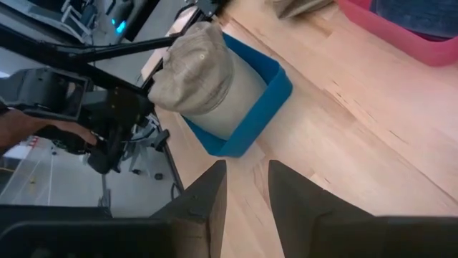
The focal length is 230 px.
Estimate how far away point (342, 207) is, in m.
0.064
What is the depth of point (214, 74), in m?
0.376
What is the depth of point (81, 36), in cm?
364.9
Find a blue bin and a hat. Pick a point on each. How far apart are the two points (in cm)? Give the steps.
Blue bin: at (231, 147), depth ≈ 40.2 cm
Hat: at (209, 87), depth ≈ 37.5 cm
Difference in the image plane ≈ 10.6 cm
Depth difference = 40.2 − 37.5 = 2.7 cm
Straight-line distance = √(difference in the image plane² + depth difference²) = √(10.6² + 2.7²) = 10.9 cm
